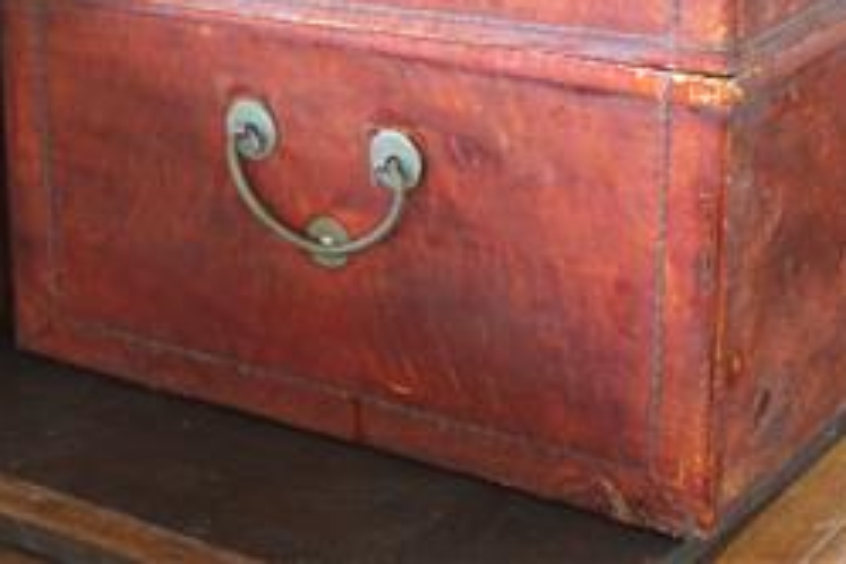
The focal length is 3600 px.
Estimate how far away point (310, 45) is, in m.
2.163
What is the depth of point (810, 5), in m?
2.084
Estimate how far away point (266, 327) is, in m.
2.239
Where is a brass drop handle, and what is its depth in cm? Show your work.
Pixel: (321, 232)
Endpoints: (225, 151), (402, 212)
Size in the image = sqrt((402 - 225)**2 + (212 - 151)**2) = 187 px
Real size ~ 11.3 cm
Distance = focal length * real size / size in the image = 3600 * 11.3 / 187 = 217.5 cm
